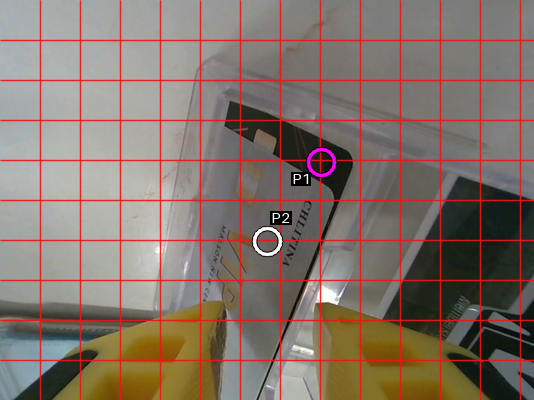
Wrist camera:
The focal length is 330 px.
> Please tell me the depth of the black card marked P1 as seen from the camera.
7.3 cm
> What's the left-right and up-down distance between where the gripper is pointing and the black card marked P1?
1.1 cm right, 4.7 cm up
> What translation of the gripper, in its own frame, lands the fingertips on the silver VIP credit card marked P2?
0.1 cm left, 2.4 cm up, 0.3 cm forward
